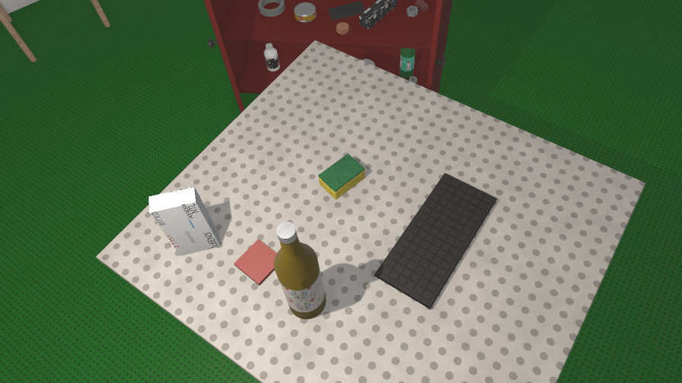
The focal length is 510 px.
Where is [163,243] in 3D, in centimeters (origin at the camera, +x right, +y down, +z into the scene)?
(-39.3, 11.5, 112.5)

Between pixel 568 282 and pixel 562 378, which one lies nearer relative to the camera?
pixel 568 282

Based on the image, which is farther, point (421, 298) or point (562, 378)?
point (562, 378)

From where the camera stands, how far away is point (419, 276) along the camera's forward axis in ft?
3.385

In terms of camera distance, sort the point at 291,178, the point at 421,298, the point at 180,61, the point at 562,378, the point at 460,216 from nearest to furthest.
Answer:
the point at 421,298 → the point at 460,216 → the point at 291,178 → the point at 562,378 → the point at 180,61

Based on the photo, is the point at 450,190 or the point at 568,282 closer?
the point at 568,282

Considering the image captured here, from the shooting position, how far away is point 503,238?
1087mm

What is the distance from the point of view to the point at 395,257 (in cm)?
105.8

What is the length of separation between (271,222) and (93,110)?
1.490m

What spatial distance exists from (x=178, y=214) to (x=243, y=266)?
0.182 metres

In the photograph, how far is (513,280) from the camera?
103.3cm

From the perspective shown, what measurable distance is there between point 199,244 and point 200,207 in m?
0.127

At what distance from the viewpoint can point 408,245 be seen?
107.1 cm

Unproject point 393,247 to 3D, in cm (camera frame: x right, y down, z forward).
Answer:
(11.0, 11.8, 107.6)

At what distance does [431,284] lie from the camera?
1021 mm

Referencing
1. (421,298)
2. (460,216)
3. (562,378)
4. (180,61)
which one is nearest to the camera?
(421,298)

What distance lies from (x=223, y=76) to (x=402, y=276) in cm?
158.4

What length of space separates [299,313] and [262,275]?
0.126 metres

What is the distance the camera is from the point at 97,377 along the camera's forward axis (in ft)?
5.239

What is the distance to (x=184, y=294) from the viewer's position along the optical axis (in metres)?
1.057

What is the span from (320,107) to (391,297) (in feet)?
1.783

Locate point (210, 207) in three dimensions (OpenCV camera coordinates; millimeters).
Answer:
(-300, 36, 1171)

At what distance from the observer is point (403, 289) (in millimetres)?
1022
